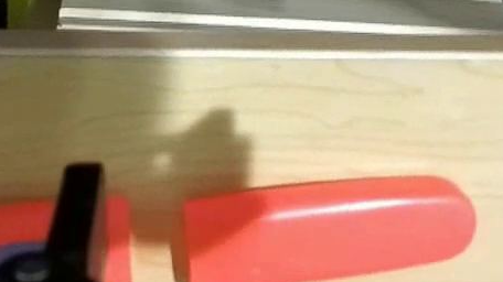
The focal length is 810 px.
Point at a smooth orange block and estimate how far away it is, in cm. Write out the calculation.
Pixel: (291, 235)
Opposite edges: (186, 247), (474, 212)
Apparent span = √((474 − 186)² + (247 − 212)²) = 290 px
True span ≈ 11.8 cm
Distance from the camera = focal length × true span / apparent span = 810 × 11.8 / 290 = 33.0 cm
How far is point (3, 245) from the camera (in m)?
0.305
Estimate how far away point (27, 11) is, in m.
1.066
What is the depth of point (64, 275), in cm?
11.4
